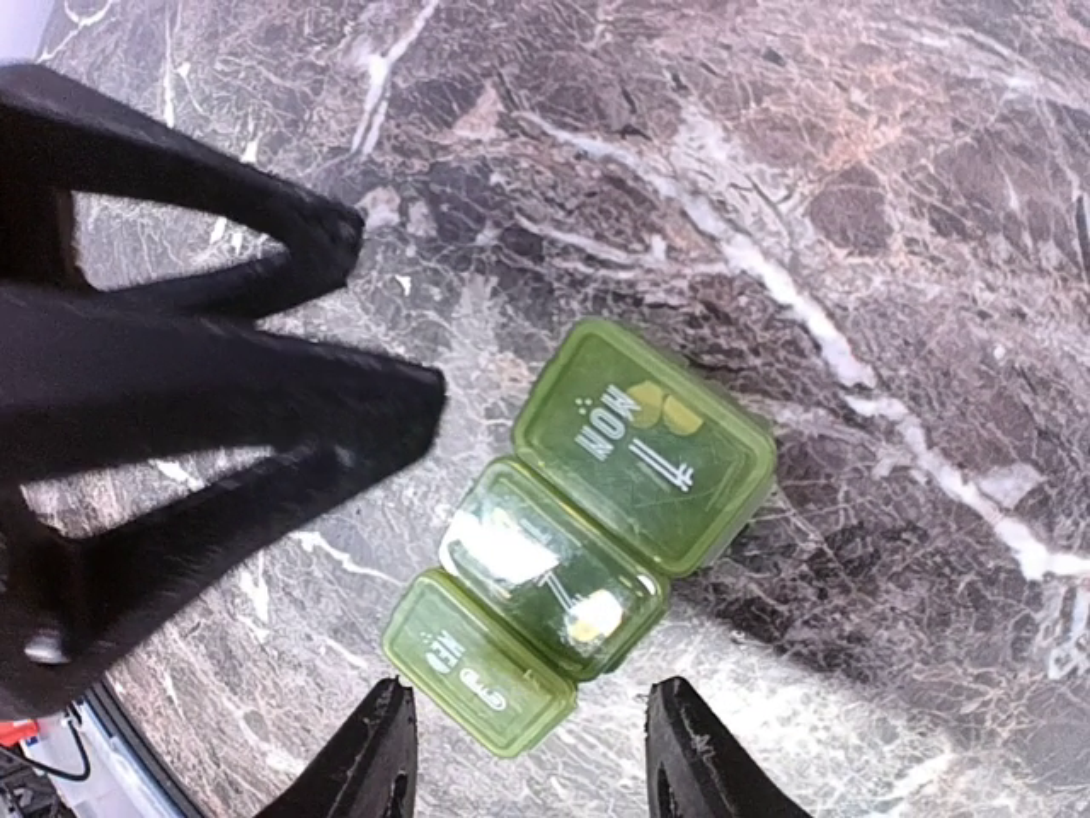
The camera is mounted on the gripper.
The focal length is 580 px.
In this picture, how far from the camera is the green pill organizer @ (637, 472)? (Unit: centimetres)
9.2 cm
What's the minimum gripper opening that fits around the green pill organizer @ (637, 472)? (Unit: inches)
1.6 in
